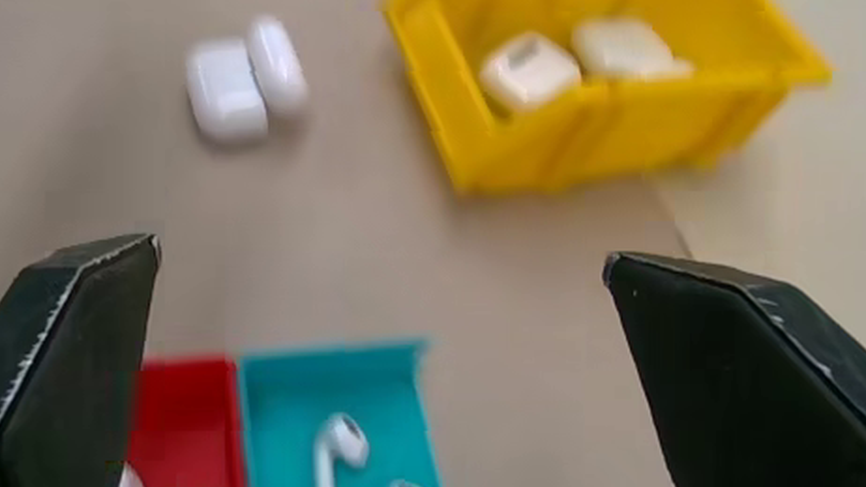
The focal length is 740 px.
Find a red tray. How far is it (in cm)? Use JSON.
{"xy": [192, 484], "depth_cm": 25.8}
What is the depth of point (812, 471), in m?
0.063
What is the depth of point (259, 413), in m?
0.278
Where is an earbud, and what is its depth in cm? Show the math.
Location: (342, 441)
Edge pixels: (315, 484), (358, 425)
Apparent size = √((358 − 315)² + (484 − 425)²) = 73 px
Real size ≈ 2.6 cm
Distance from the camera = focal length × real size ÷ apparent size = 740 × 2.6 ÷ 73 = 26.4 cm
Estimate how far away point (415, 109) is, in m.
0.392
